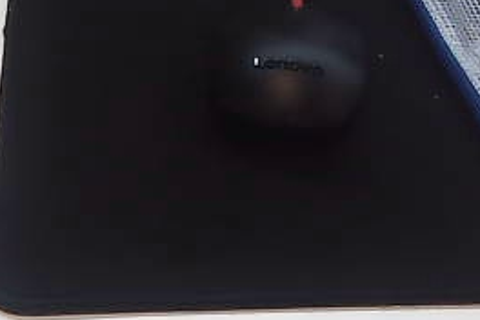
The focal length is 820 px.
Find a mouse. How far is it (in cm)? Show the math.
Pixel: (288, 73)
Edges: (211, 65), (364, 65)
Apparent size = 364 - 211 = 153 px
Physical size ≈ 6.0 cm
Depth = focal length * physical size / apparent size = 820 * 6.0 / 153 = 32.2 cm
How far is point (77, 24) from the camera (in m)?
0.400
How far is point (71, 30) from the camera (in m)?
0.395
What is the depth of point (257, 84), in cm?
32.2
